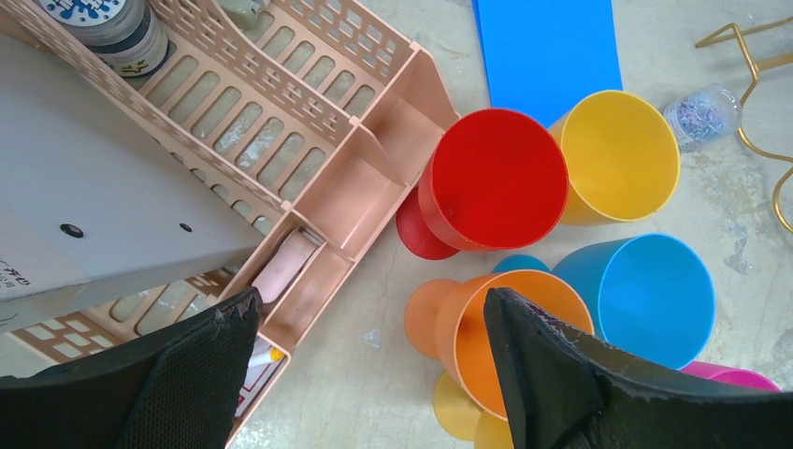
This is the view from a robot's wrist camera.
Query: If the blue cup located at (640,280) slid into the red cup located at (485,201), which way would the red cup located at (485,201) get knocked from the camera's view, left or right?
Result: left
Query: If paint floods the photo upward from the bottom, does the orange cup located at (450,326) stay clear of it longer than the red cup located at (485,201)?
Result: no
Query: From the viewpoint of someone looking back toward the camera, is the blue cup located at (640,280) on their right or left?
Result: left
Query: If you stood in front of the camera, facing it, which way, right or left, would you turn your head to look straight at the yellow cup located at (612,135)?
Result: left
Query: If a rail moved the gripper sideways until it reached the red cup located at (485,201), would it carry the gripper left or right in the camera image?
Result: right
